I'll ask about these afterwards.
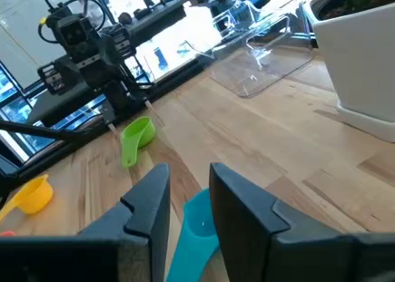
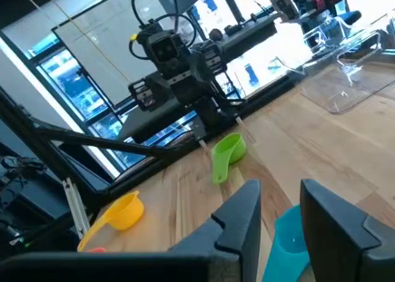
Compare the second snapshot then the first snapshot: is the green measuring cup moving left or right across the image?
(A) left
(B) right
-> (A) left
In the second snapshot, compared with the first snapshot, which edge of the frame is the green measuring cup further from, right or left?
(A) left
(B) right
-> (A) left
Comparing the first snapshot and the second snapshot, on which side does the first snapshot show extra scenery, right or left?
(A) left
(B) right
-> (B) right
